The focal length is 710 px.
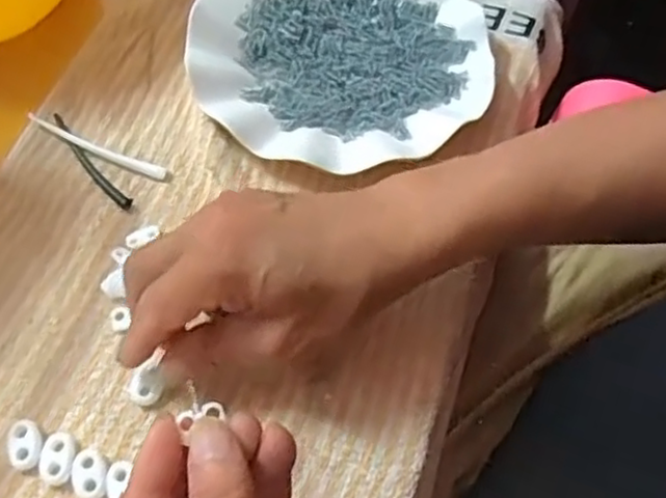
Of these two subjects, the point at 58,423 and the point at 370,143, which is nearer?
the point at 58,423

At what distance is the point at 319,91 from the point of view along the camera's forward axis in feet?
1.388

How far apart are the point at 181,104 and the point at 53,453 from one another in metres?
0.212

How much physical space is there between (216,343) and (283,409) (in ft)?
0.162

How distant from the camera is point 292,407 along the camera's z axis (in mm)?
341

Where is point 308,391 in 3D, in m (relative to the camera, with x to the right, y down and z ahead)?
(-0.013, 0.068, 0.347)

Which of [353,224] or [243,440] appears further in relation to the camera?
[353,224]

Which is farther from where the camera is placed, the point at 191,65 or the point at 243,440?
the point at 191,65

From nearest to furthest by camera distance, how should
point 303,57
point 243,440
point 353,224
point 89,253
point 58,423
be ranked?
1. point 243,440
2. point 353,224
3. point 58,423
4. point 89,253
5. point 303,57

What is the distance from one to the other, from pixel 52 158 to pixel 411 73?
22.3cm

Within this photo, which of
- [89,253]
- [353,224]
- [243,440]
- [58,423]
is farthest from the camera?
[89,253]

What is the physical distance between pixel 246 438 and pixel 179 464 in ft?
0.085

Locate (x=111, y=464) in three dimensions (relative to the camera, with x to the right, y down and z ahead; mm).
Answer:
(-102, 99, 327)

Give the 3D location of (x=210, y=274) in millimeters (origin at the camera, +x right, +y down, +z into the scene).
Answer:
(-50, 10, 286)

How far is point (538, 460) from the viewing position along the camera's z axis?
1.249 feet

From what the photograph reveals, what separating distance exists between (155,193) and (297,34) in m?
0.139

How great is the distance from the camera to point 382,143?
40.3 cm

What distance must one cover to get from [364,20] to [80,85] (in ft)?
0.615

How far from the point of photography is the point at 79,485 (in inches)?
12.54

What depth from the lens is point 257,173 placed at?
0.406 m

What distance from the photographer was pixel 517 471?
38.2cm

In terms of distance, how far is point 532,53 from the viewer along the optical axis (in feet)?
1.512

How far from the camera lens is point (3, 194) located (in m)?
0.392
